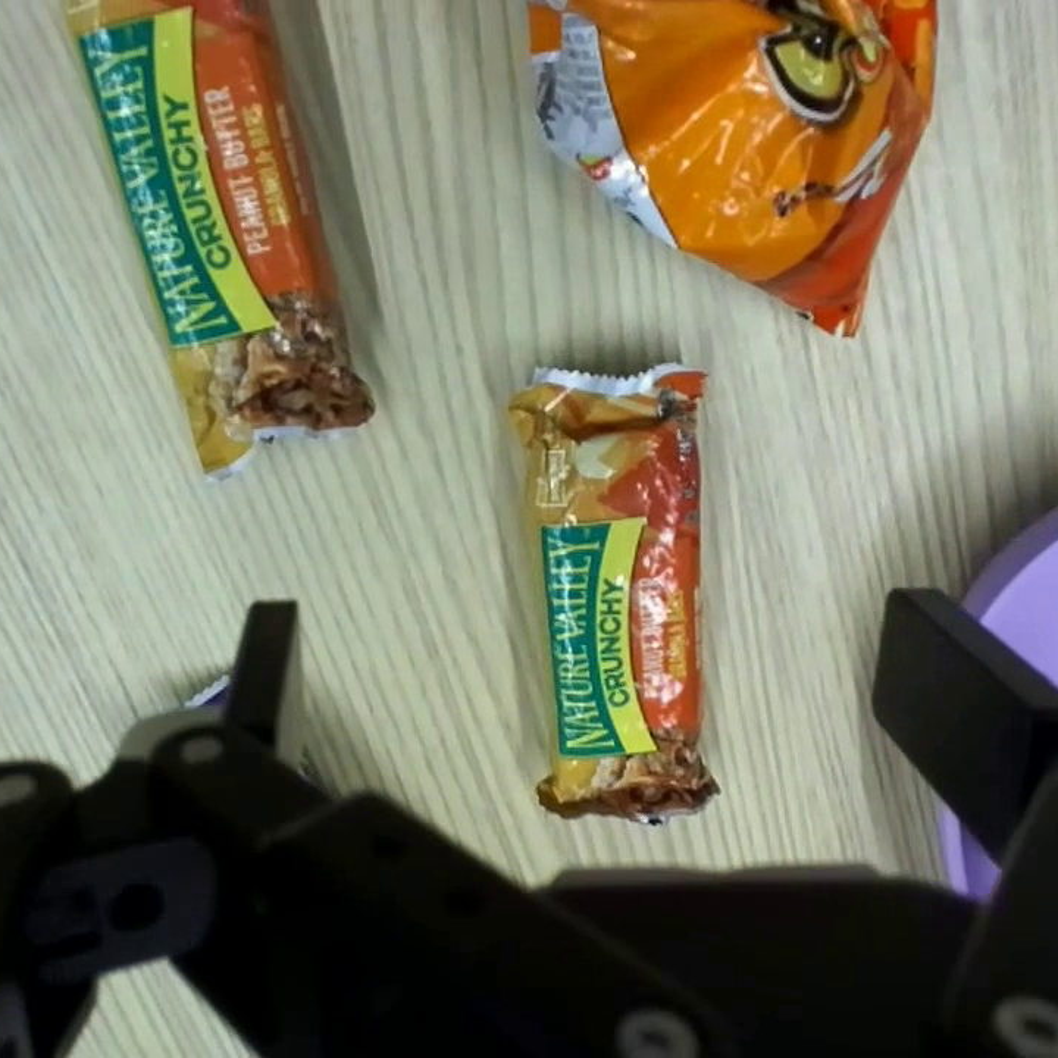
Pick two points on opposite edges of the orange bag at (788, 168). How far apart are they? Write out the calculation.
Physical size ≈ 6.2 cm
Endpoints: (579, 168), (908, 168)
Size in the image = 908 − 579 = 329 px
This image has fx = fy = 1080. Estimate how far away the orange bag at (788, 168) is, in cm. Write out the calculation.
Depth = focal length × physical size / size in the image = 1080 × 6.2 / 329 = 20.4 cm
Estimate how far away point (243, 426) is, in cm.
25.2
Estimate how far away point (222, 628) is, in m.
0.297
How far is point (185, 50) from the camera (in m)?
0.218
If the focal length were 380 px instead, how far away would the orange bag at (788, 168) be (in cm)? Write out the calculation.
Depth = focal length × physical size / size in the image = 380 × 6.2 / 329 = 7.2 cm
